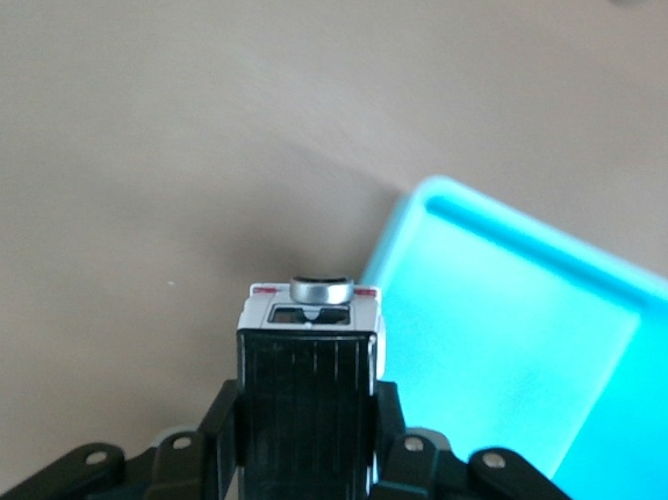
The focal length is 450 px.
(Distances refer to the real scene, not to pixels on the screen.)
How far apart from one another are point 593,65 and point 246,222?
289 mm

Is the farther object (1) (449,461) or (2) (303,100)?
(2) (303,100)

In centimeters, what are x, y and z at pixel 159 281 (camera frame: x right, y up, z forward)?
(-13.4, -2.4, 34.7)

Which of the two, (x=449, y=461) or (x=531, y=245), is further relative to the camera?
(x=531, y=245)

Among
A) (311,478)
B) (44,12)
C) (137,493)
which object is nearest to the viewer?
(137,493)

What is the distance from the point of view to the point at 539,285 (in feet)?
1.17

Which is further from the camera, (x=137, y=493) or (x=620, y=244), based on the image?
(x=620, y=244)

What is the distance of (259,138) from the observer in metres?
0.33

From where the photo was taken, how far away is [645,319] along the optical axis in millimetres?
357

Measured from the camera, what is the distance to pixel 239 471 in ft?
0.49

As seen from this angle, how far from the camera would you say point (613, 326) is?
0.36 metres

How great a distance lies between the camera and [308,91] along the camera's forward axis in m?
0.33

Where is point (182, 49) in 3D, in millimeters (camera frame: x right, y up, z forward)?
(-109, 145, 322)

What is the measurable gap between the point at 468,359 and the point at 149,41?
34.3 centimetres

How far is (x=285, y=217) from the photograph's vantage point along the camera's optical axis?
0.34 metres

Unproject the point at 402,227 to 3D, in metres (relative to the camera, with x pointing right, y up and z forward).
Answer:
(0.038, 0.012, 0.250)

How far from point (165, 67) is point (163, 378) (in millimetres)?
237

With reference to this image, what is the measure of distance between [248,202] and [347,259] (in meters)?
0.09

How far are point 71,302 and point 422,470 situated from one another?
0.33 meters

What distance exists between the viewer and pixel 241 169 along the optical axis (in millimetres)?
336

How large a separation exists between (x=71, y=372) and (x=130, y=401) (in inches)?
2.00

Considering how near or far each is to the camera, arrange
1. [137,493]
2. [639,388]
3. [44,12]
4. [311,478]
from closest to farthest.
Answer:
[137,493] → [311,478] → [44,12] → [639,388]

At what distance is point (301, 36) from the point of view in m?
0.32
